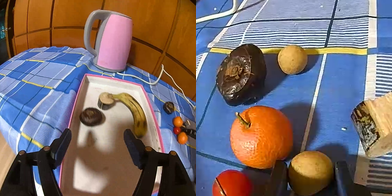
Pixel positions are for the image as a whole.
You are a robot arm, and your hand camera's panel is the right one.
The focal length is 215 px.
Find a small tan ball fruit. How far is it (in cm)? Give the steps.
Pixel: (292, 59)
Opposite edges: (277, 59), (307, 59)
Apparent size = 307 - 277 = 30 px
True size ≈ 2.3 cm
Distance = focal length * true size / apparent size = 215 * 2.3 / 30 = 16.5 cm
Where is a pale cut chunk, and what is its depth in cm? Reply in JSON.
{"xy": [383, 124], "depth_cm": 10.2}
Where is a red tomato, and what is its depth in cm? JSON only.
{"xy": [231, 188], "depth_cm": 11.1}
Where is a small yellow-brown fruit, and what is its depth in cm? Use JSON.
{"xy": [311, 172], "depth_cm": 10.9}
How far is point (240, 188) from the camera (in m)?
0.112
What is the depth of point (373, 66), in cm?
15.7
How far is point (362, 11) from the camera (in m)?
0.193
